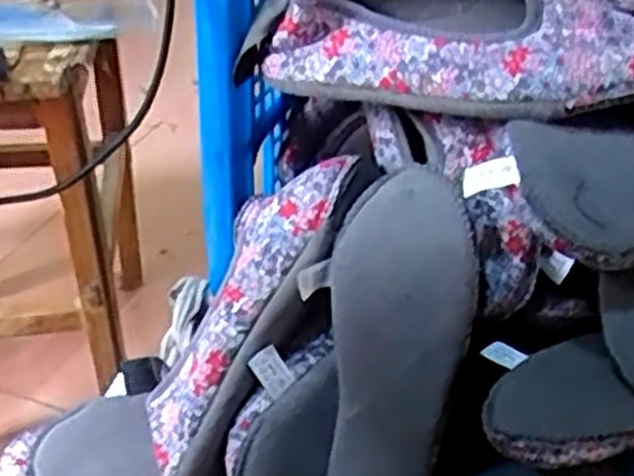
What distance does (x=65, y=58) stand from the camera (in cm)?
65.7

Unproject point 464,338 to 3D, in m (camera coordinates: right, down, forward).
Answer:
(0.089, 0.060, 0.515)

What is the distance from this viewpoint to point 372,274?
1.728 ft

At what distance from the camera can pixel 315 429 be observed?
575 millimetres

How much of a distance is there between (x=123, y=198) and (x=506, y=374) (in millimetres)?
656

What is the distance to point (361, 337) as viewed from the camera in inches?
21.21

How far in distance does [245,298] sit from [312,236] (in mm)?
57

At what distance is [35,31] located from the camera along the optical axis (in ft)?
2.220

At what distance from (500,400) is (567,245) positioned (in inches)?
3.88

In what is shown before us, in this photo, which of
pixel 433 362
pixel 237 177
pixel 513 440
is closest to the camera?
pixel 513 440

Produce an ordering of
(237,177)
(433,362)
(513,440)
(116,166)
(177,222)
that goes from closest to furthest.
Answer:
(513,440), (433,362), (237,177), (116,166), (177,222)

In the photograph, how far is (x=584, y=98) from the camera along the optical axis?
470 mm

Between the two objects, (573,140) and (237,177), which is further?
(237,177)

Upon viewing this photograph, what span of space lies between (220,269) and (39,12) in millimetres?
245

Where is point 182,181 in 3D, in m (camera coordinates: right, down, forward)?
(-0.218, -0.091, 1.416)

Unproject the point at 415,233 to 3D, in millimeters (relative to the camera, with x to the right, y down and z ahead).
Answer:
(59, -2, 513)

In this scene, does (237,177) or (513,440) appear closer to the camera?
(513,440)

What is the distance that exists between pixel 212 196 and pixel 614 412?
1.018 ft

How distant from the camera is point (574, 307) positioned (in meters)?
0.551

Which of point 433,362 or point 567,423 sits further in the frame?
point 433,362

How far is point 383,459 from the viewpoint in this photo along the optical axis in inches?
21.24

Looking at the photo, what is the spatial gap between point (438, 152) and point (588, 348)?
0.156 meters

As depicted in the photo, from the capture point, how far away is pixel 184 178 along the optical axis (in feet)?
4.641
